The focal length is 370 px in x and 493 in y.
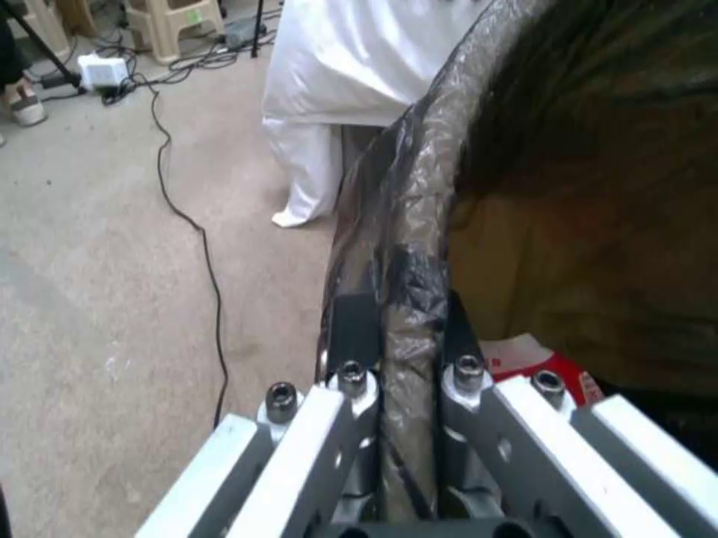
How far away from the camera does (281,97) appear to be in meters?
0.786

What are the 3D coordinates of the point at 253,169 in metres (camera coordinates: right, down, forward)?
(-0.311, -0.232, 1.096)

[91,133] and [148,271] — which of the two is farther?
[91,133]

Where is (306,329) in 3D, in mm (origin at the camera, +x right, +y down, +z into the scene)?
(-100, 84, 716)

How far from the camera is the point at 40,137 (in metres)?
1.256

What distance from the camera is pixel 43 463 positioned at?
0.569m

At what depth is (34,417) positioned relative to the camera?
0.617 metres

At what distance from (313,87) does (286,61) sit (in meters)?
0.075

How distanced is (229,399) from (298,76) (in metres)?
0.490

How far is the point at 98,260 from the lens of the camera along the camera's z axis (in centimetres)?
86.0

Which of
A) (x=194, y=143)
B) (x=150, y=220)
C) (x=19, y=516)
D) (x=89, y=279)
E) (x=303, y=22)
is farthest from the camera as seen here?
(x=194, y=143)

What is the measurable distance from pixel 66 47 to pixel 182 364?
1878 mm

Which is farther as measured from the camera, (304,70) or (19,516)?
(304,70)

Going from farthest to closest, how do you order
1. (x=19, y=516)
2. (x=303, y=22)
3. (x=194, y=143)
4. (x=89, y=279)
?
(x=194, y=143) → (x=89, y=279) → (x=303, y=22) → (x=19, y=516)

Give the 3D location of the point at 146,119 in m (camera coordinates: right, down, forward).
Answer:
(-0.773, -0.419, 1.324)

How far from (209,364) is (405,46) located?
56.6 cm

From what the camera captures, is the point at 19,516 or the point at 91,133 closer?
the point at 19,516

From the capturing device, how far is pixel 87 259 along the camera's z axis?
0.865 metres

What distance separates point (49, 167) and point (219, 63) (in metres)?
0.800

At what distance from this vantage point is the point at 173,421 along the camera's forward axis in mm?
608

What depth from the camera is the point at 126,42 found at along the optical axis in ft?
6.146

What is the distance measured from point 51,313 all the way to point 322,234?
0.592 m

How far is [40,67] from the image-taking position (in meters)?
1.618
